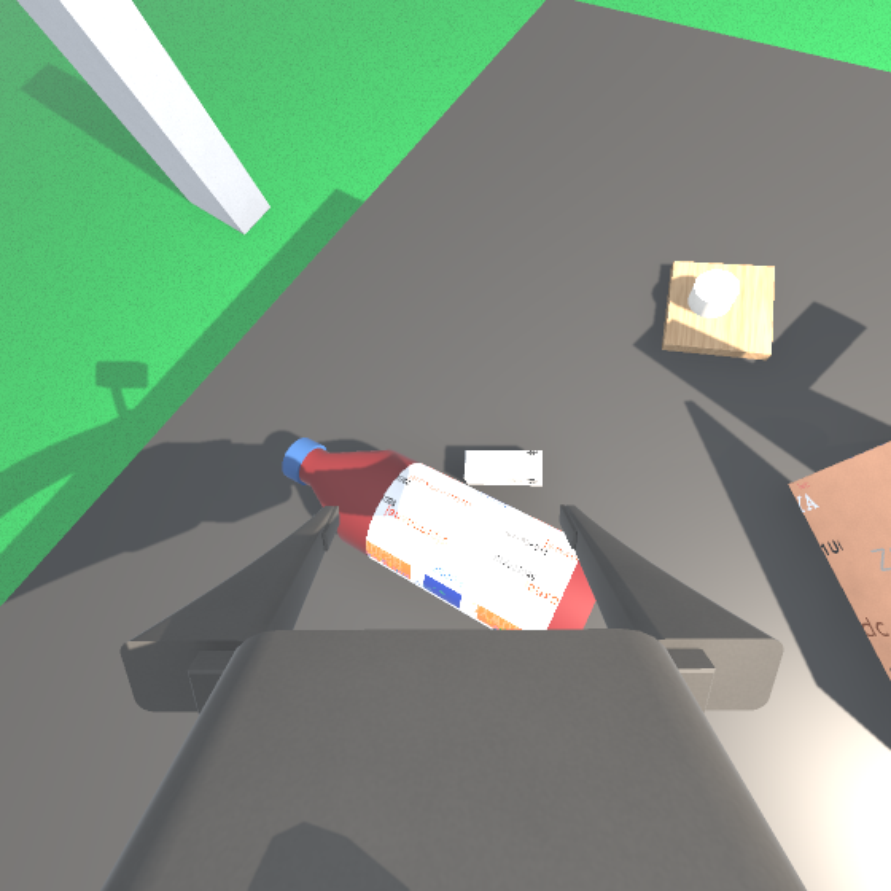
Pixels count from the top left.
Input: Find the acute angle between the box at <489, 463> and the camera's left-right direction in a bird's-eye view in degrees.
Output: 4
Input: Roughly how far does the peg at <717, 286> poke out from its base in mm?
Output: 16
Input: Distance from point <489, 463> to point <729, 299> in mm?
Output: 193
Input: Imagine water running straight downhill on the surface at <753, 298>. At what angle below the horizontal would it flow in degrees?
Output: 0
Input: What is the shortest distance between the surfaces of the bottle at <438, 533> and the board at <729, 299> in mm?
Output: 157
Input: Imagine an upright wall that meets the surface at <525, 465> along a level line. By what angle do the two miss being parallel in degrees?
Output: 90
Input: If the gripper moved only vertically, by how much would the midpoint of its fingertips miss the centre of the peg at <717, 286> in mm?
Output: 236
